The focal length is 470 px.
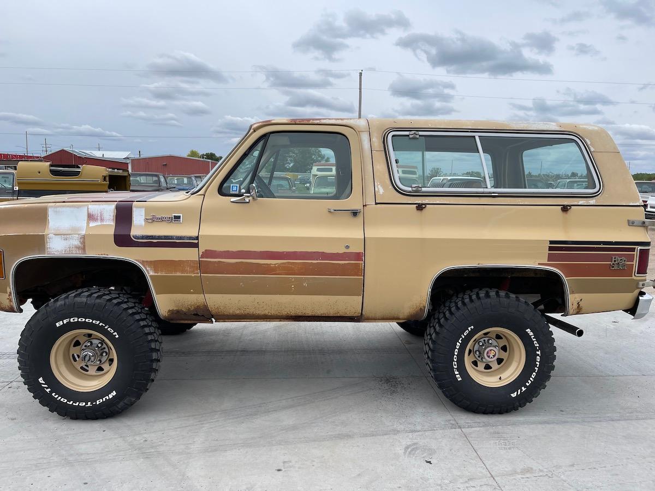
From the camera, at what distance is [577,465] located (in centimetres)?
279

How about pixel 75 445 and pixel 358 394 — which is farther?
pixel 358 394

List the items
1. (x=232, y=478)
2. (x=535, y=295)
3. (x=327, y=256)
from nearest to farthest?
(x=232, y=478), (x=327, y=256), (x=535, y=295)

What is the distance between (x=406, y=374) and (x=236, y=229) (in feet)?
6.57

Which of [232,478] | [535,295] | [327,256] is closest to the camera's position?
[232,478]

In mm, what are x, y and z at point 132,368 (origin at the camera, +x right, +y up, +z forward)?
(-1338, -844, 3221)

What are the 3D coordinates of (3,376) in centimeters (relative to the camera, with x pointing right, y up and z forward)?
(-272, -110, 394)

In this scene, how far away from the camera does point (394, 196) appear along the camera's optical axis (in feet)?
10.7

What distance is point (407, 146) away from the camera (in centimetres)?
341

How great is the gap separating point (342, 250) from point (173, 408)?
5.62ft

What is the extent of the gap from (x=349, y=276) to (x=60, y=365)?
83.6 inches

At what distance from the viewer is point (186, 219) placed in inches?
126

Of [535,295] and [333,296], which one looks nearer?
[333,296]

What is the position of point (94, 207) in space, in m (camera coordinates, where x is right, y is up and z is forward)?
(-1.60, 0.26, 3.22)

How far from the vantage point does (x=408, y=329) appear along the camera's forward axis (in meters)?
5.06

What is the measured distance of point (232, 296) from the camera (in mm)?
3279

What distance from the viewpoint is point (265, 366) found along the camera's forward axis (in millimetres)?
4242

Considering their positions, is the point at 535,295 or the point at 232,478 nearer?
the point at 232,478

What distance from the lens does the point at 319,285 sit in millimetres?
3252

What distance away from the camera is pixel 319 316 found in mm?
3389

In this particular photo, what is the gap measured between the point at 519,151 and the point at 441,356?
1635mm

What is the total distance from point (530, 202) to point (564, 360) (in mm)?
1988

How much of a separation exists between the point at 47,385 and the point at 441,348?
2739 mm
